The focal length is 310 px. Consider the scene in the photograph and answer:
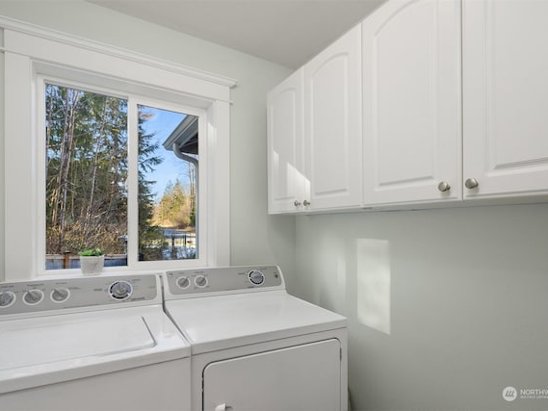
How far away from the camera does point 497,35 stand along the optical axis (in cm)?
92

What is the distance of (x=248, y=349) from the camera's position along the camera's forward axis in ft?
3.76

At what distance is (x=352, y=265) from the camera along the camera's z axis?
72.3 inches

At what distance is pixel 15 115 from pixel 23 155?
191 millimetres

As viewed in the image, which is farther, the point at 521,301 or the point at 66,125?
the point at 66,125

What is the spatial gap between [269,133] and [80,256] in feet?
4.34

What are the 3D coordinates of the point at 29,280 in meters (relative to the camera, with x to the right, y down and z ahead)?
(-1.17, 0.36, 1.43)

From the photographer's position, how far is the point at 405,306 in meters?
1.54

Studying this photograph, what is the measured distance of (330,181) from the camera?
154 cm

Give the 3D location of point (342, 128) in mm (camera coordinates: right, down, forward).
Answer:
(325, -368, 1475)

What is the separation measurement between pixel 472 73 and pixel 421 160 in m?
0.30

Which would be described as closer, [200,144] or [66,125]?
[66,125]

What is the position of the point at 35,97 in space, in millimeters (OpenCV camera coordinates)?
(-1266, -571, 1588)

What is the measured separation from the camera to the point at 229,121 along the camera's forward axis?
6.84ft

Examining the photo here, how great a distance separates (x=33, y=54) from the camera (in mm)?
1484

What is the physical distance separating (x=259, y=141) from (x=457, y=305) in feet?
5.04

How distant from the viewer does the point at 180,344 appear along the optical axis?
1060mm

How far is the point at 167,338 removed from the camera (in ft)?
3.64

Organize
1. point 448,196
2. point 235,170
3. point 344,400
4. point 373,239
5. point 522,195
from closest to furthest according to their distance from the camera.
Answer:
point 522,195 < point 448,196 < point 344,400 < point 373,239 < point 235,170

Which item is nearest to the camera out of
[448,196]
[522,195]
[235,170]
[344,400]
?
[522,195]

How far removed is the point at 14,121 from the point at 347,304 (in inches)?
79.1

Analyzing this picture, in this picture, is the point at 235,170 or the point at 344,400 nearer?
the point at 344,400

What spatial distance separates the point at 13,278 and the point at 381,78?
6.24ft
